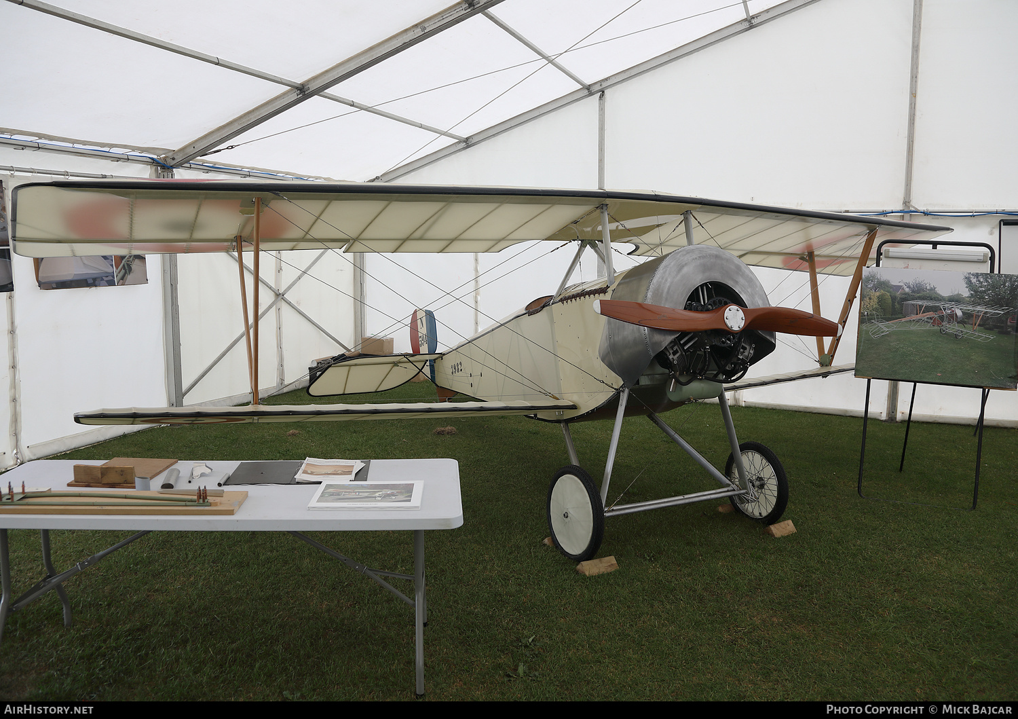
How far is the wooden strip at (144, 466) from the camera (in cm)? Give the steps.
Edge pixels: (101, 464), (170, 467)
Physical span: about 29.8 cm
Span in pixels = sqrt((170 - 101)^2 + (467 - 464)^2) = 69 px
Focal length: about 570 px
Distance from the camera = focal length * physical span / span in pixels = 570 * 29.8 / 69 = 246.2 cm
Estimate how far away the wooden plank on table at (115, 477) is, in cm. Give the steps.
Edge pixels: (101, 475), (135, 475)
Physical span: about 13.9 cm
Span in pixels = 135 - 101 = 34 px
Distance from the camera = focal length * physical span / span in pixels = 570 * 13.9 / 34 = 233.0 cm
